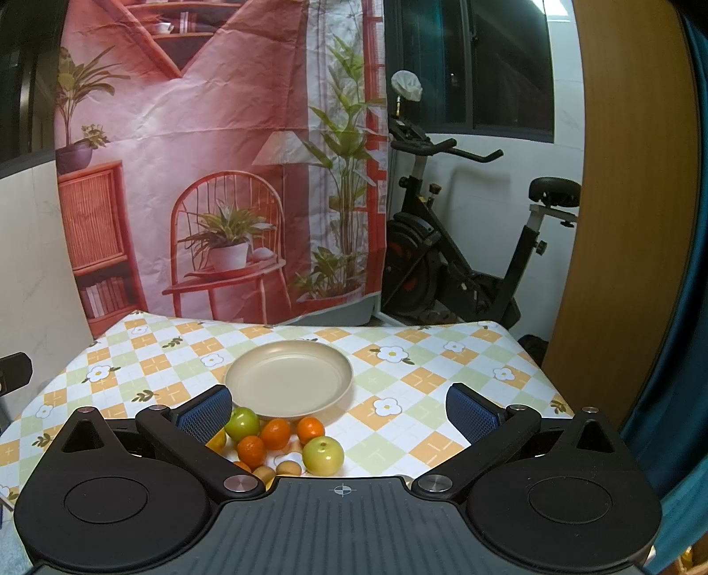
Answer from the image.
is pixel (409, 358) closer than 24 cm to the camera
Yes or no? No
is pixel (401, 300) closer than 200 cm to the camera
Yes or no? Yes
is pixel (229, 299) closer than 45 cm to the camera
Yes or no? No
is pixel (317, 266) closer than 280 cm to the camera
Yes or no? Yes
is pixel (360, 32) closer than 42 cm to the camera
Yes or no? No
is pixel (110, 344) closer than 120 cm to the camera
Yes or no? Yes
